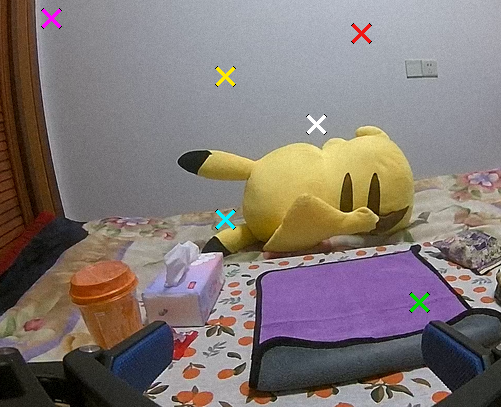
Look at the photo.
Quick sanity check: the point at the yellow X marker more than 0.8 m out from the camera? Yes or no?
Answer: Yes.
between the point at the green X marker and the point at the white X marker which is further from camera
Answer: The point at the white X marker.
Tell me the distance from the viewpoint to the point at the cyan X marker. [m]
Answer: 1.09 m.
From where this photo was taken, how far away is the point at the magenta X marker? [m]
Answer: 1.74 m.
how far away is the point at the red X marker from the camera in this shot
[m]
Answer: 1.68 m.
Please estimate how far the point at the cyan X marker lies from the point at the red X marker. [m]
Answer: 1.20 m.
